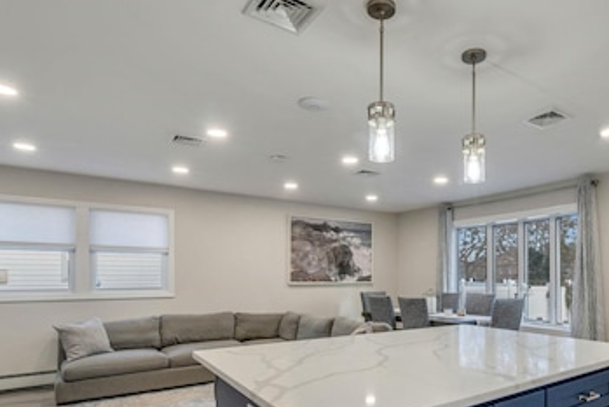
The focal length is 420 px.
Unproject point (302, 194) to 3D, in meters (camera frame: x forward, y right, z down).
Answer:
(6.70, 0.07, -0.09)

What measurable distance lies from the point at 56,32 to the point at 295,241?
4867 millimetres

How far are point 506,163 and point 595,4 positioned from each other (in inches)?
108

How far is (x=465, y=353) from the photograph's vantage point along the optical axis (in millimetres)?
1865

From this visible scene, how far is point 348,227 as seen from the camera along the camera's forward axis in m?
7.62

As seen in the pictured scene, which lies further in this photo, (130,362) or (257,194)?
(257,194)

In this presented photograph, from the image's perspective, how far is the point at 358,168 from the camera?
16.4ft

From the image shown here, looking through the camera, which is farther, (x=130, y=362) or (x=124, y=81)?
(x=130, y=362)

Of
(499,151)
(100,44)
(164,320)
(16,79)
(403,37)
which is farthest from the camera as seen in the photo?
(164,320)

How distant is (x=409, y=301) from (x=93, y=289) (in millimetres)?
4011

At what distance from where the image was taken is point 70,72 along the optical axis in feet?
10.3

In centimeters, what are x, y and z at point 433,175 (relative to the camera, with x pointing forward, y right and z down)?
(508, 162, -33)

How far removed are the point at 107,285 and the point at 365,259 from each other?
392 cm

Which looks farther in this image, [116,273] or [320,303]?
[320,303]

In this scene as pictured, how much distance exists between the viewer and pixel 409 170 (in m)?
4.93

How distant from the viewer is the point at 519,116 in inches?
123

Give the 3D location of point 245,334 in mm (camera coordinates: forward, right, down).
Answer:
(6291, -781, 1927)

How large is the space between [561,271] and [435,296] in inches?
81.8

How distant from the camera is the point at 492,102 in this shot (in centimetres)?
293

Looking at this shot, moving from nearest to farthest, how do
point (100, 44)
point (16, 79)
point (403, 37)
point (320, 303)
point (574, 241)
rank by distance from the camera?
point (403, 37), point (100, 44), point (16, 79), point (574, 241), point (320, 303)

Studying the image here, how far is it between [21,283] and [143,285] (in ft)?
3.99

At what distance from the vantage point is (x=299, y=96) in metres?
3.15

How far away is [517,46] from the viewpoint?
7.30ft
